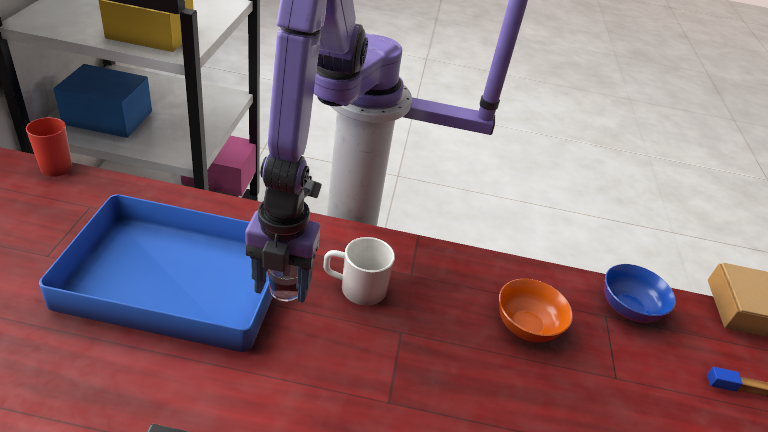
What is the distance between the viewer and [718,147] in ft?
10.545

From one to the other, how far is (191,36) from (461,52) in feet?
8.237

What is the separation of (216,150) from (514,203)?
4.375ft

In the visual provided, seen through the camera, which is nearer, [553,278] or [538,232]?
[553,278]

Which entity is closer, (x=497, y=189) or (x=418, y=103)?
(x=418, y=103)

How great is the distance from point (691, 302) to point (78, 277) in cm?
113.5

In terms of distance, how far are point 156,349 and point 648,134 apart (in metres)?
2.947

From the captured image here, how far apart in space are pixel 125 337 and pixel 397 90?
2.065 ft

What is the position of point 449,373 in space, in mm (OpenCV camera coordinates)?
(106, 256, 984)

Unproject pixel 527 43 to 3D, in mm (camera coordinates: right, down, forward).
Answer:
(929, -1117, 3923)

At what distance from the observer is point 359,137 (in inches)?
45.64

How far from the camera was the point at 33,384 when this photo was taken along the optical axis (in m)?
0.872

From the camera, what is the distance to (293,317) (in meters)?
1.028

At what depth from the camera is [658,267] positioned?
2.403m

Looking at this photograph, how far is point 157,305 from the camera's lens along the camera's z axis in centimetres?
100.3

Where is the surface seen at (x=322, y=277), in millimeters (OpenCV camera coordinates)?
(-112, 112, 1107)

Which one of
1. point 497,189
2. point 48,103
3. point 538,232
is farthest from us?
point 497,189

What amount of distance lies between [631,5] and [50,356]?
4944 mm

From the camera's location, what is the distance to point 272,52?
3348 millimetres

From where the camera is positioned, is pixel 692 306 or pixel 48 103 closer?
pixel 692 306

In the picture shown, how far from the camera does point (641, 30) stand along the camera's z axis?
438.3 centimetres

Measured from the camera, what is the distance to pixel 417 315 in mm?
1068

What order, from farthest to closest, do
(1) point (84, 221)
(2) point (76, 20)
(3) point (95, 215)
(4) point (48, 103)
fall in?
(4) point (48, 103), (2) point (76, 20), (1) point (84, 221), (3) point (95, 215)
